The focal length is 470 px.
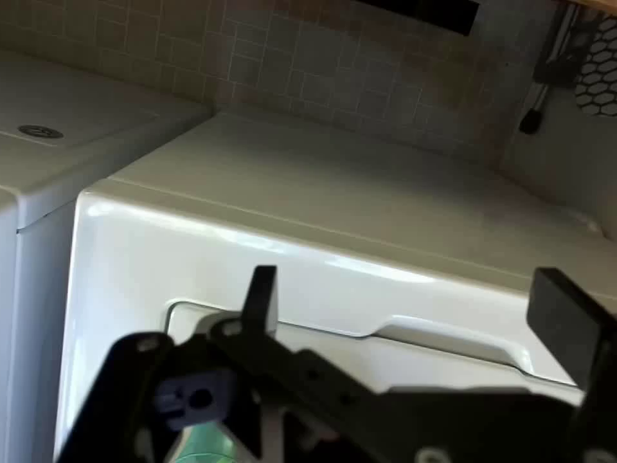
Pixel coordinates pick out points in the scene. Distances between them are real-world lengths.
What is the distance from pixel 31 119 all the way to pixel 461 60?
912 millimetres

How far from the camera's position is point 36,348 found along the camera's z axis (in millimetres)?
509

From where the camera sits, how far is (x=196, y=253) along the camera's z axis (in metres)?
0.394

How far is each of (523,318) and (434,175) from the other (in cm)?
51.9

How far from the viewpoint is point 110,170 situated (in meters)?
0.600

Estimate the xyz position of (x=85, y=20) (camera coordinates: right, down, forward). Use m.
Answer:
(-0.507, -0.481, 1.082)

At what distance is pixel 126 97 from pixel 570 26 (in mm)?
955

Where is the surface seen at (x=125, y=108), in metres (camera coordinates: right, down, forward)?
(-0.333, -0.224, 0.865)

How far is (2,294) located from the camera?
1.401 ft

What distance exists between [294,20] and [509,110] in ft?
1.849

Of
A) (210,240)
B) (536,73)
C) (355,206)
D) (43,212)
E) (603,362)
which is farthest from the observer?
(536,73)

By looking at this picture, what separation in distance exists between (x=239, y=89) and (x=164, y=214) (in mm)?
831

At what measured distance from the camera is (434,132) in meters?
1.177

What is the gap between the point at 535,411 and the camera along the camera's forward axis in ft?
0.295

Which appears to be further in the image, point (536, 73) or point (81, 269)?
point (536, 73)

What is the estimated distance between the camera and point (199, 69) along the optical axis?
3.693 feet

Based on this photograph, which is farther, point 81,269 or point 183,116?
point 183,116

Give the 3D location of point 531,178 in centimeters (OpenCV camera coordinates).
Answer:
(49.9, -11.8, 104.9)

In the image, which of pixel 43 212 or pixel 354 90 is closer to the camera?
pixel 43 212

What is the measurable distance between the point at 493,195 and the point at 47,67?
0.984 metres

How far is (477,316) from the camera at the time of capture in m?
0.414

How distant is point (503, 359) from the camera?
437 millimetres

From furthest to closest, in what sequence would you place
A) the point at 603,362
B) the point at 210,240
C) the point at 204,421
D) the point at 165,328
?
the point at 165,328, the point at 210,240, the point at 204,421, the point at 603,362
